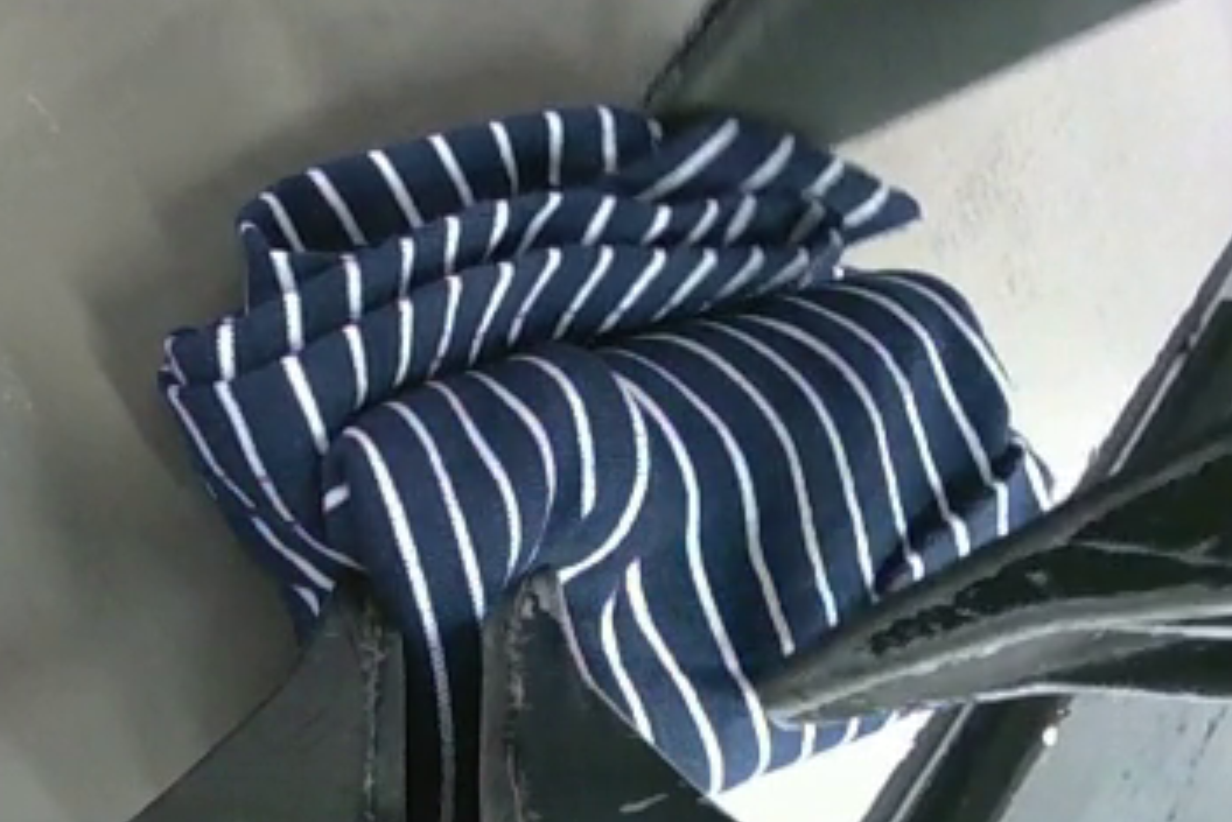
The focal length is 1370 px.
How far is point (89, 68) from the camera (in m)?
0.132
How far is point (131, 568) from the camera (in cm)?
14.2
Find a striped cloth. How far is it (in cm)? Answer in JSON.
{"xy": [575, 344], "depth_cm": 15.2}
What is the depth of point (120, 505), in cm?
14.0
